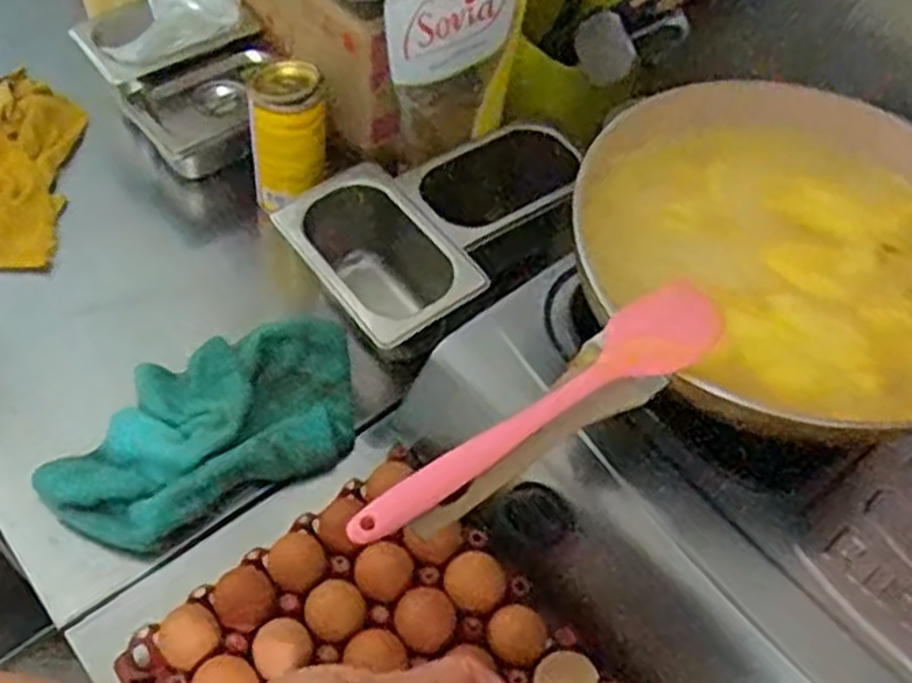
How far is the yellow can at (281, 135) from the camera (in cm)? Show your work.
Edge pixels: (282, 59), (294, 199)
Actual size ≈ 13.6 cm
Size in pixels = √((294 - 282)² + (199 - 59)²) = 141 px
Focal length ≈ 900 px
Distance = focal length · actual size / size in pixels = 900 · 13.6 / 141 = 86.8 cm
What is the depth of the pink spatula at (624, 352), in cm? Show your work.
Edge pixels: (345, 528), (719, 313)
Actual size ≈ 24.7 cm
Size in pixels = √((719 - 345)² + (528 - 313)²) = 431 px
Distance = focal length · actual size / size in pixels = 900 · 24.7 / 431 = 51.6 cm
